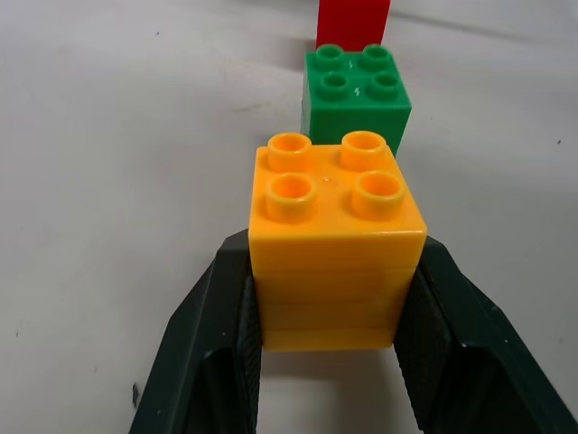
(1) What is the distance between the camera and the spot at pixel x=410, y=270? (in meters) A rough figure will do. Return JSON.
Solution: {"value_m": 0.07}
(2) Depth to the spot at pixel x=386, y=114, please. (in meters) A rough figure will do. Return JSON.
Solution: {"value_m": 0.10}
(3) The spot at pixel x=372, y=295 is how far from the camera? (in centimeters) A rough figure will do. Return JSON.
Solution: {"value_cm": 7}
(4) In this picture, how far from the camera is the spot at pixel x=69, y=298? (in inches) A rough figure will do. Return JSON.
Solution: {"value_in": 4}
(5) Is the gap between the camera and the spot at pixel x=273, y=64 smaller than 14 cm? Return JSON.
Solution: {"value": false}
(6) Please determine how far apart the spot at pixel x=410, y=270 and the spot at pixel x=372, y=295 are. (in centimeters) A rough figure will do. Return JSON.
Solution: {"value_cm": 1}
